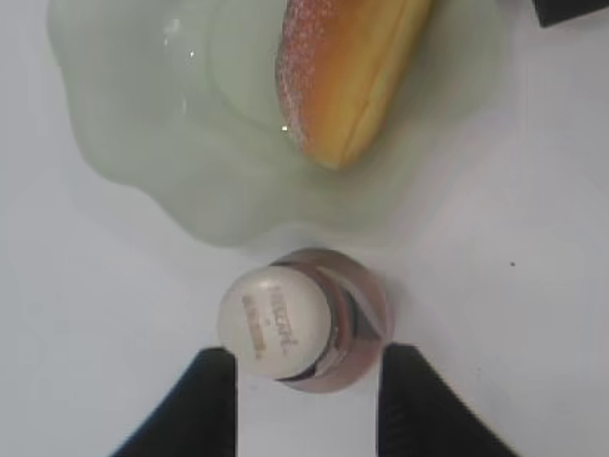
### Determine whether the spot at pixel (39, 258) or the spot at pixel (451, 77) is closer to the camera.
The spot at pixel (451, 77).

### Depth reading at the spot at pixel (12, 398)?
394 mm.

### Tell me the distance between the camera and the spot at pixel (200, 336).
379 mm.

### From this vantage point, how far off is the spot at pixel (560, 295)?
350 mm.

### How far is the spot at pixel (274, 123) to the spot at pixel (451, 77)?
96 mm.

### Please estimate how far the spot at pixel (12, 398) lies from the spot at pixel (39, 258).
76 mm.

### Range to the spot at pixel (173, 141)?
369 mm.

